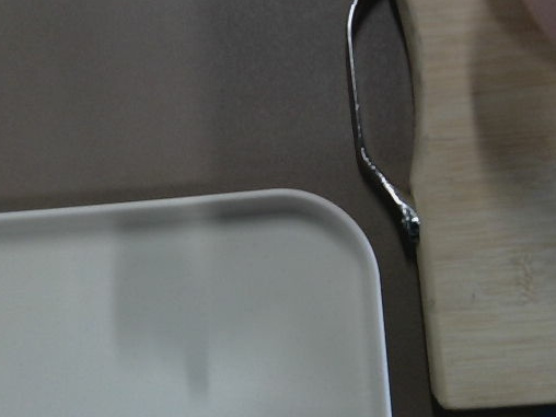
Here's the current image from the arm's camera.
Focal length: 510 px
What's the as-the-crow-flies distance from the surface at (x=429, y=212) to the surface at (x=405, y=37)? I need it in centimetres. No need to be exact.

Straight line: 7 centimetres.

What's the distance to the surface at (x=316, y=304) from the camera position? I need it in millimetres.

193 millimetres, roughly.

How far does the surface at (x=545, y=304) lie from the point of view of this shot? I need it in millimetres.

Depth: 171 millimetres.

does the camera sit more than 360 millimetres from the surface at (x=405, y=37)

nope

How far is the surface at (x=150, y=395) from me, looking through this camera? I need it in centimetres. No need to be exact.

Roughly 20 centimetres.

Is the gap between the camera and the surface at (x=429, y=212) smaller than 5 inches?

nope

